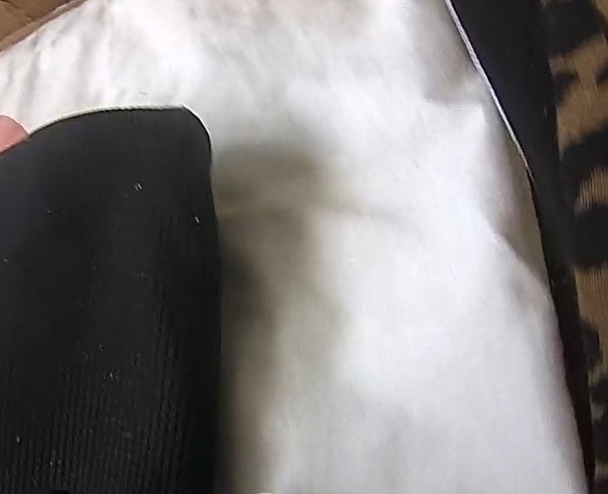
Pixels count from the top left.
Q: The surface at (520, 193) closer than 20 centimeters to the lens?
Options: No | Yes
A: Yes
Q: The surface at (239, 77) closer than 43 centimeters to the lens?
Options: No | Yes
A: Yes
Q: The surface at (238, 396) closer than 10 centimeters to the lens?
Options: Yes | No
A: No
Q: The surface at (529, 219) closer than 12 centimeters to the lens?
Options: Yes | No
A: No
